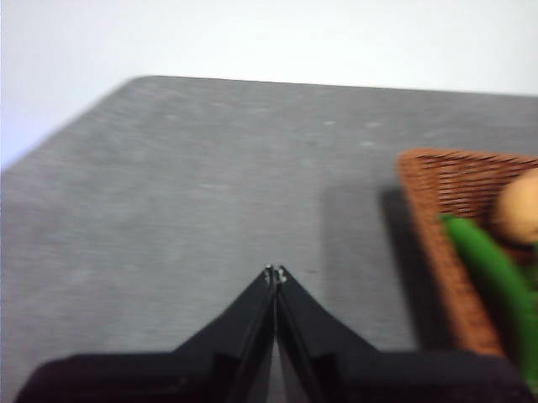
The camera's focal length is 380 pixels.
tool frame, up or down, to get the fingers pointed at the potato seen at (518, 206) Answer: down
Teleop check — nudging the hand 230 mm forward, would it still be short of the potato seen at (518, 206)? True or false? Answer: false
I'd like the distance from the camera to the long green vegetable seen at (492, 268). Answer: ~262 mm
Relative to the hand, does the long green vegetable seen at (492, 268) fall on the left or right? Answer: right
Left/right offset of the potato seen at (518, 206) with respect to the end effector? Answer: right: 190 mm
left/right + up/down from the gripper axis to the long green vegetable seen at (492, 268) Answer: right: 147 mm; down: 63 mm
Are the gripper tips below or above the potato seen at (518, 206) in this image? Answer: below
